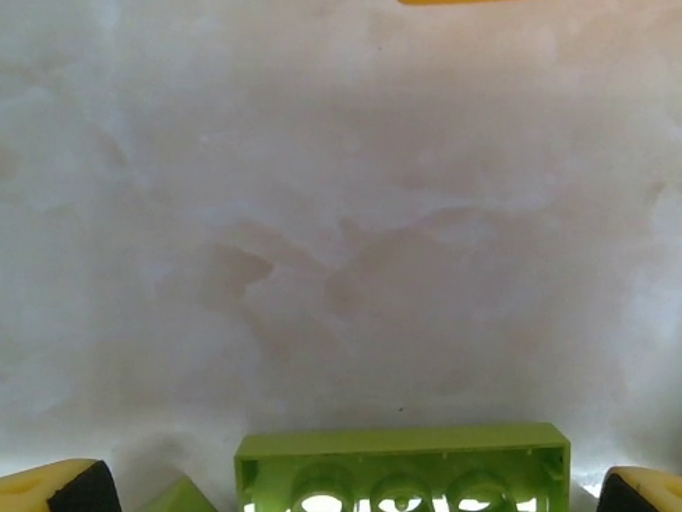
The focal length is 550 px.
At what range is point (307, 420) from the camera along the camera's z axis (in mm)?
115

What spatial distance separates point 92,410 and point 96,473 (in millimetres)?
33

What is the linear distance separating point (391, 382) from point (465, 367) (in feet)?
0.052

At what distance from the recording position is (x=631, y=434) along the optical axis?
0.375ft

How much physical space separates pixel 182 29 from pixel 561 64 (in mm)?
75

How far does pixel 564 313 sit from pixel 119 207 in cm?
9.4

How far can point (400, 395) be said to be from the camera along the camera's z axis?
0.115 m

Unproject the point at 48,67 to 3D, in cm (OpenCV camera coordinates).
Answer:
(-5.8, -3.7, 11.1)

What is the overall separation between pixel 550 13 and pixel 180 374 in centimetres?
10.4

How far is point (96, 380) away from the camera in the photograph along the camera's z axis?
0.116 m

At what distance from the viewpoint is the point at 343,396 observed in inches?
4.52

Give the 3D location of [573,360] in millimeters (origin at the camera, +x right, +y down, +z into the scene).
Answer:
(49, 22, 113)

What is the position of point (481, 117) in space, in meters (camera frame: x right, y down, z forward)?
(0.028, -0.027, 0.110)

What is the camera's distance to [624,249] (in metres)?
0.112

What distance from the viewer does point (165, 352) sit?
0.115 meters

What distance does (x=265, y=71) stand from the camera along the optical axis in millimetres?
111

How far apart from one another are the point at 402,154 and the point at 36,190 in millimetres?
75

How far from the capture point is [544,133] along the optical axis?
110 mm
